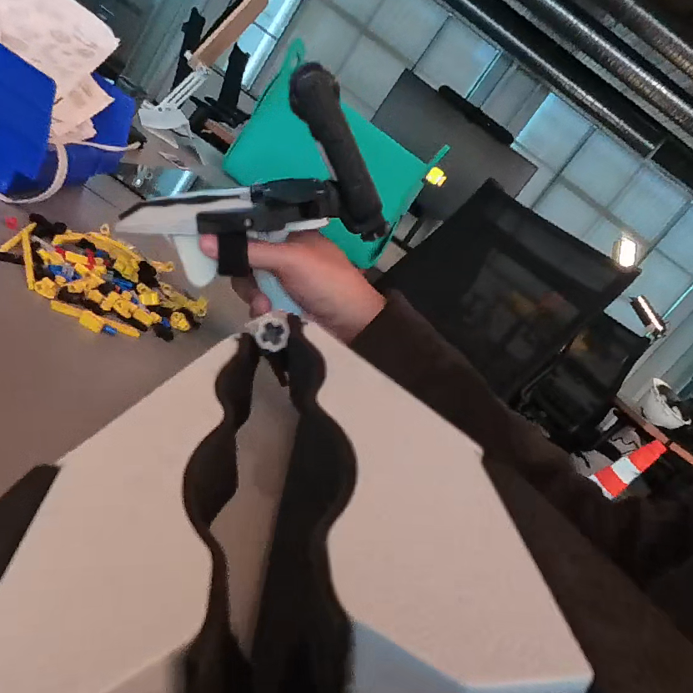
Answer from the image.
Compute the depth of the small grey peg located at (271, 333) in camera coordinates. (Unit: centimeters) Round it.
Approximately 13cm.
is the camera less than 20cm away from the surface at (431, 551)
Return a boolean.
True
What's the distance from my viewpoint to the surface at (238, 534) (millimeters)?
Approximately 336mm.
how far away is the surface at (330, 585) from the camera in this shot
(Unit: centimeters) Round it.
Approximately 7cm.
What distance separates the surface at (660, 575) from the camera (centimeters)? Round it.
Approximately 41cm.
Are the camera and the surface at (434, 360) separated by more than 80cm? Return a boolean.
False
